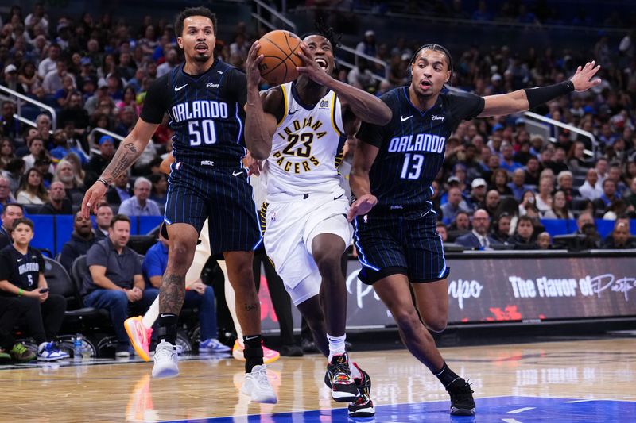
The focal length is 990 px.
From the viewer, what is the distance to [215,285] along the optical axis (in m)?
11.6

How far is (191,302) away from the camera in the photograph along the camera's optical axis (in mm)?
10922

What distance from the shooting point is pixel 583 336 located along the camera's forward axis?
13.6 metres

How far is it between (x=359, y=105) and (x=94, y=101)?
37.8 ft

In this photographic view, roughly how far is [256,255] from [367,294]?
200 cm

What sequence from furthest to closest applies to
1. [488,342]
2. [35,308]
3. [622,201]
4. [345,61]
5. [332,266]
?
1. [345,61]
2. [622,201]
3. [488,342]
4. [35,308]
5. [332,266]

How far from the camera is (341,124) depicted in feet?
20.3

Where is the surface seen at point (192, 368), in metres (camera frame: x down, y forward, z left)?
(1.46, 9.24, 1.16)

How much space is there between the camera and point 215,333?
36.2ft

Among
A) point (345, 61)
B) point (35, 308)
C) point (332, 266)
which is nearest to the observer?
point (332, 266)

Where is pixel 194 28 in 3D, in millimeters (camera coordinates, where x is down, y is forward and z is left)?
(-1168, 6328, 786)

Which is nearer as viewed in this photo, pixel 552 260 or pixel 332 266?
pixel 332 266

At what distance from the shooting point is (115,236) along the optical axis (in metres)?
10.8

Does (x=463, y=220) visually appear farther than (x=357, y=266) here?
Yes

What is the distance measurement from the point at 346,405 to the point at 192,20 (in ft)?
8.72

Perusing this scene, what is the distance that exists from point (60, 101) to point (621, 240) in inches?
363

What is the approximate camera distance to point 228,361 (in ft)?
33.0

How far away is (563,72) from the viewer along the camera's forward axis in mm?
26219

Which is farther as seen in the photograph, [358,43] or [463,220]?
[358,43]

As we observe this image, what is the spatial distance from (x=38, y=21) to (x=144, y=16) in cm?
416

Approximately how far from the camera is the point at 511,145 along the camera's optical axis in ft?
64.9

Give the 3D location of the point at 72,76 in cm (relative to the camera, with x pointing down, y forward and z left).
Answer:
(-230, 1695, 418)

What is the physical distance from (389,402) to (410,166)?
1592 mm
